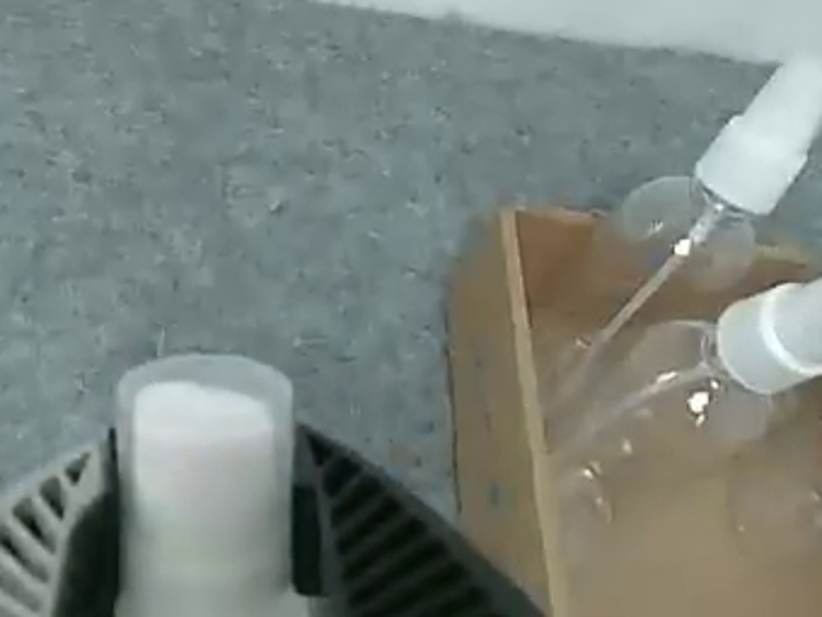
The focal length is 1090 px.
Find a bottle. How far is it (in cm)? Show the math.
Location: (685, 228)
Edges: (648, 181), (731, 279)
Span in the image = √((731 − 648)² + (279 − 181)²) = 128 px
True span ≈ 4.2 cm
Distance from the camera = focal length × true span ÷ span in the image = 1090 × 4.2 ÷ 128 = 35.8 cm
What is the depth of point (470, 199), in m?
0.460
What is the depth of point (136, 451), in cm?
12.2
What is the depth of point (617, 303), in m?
0.384
